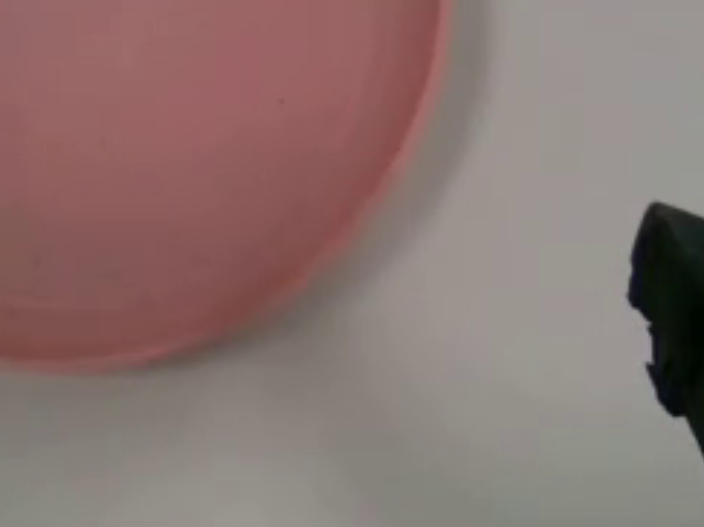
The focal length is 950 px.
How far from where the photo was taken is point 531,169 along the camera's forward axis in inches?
8.79

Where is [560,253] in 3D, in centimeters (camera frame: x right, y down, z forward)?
(4.5, -0.2, 22.1)

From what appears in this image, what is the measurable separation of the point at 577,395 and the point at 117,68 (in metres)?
0.129

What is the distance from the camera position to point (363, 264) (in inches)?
8.50

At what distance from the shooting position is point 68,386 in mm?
206

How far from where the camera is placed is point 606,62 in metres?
0.229

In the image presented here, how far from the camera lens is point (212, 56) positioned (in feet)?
0.717

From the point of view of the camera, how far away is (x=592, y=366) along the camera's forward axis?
0.218 m

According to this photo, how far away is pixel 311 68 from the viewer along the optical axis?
0.702ft

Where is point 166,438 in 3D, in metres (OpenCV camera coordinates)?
(-0.042, 0.039, 0.206)

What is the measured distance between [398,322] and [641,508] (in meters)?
0.065

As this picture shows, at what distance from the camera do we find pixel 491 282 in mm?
219

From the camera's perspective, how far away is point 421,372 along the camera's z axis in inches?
8.43

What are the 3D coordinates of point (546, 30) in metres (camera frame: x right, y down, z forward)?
(0.044, -0.054, 0.229)

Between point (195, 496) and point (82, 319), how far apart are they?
1.83 inches

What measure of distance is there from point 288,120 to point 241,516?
0.089m

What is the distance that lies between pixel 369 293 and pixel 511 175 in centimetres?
4.3

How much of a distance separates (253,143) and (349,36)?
32 mm
